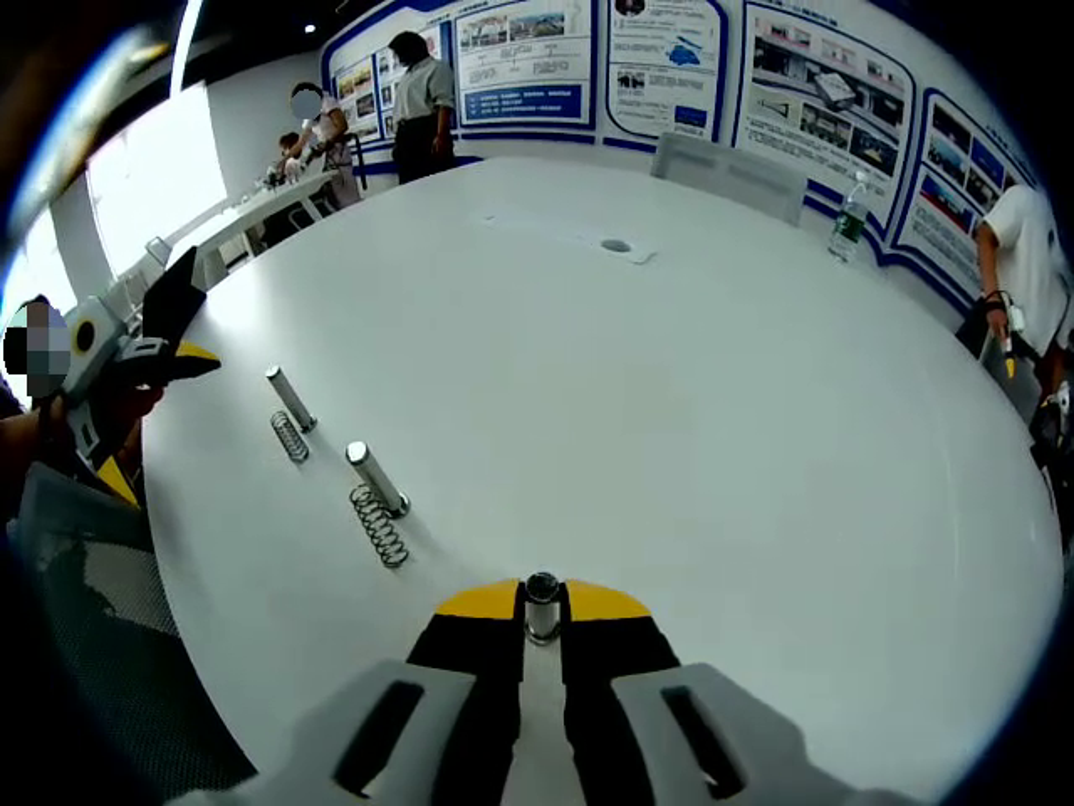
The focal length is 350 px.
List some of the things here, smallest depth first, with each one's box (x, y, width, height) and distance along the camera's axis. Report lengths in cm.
1. metal spring: [349, 484, 60, 85], 16.7 cm
2. metal spring: [270, 410, 39, 53], 20.7 cm
3. gray chair: [651, 133, 156, 94], 61.0 cm

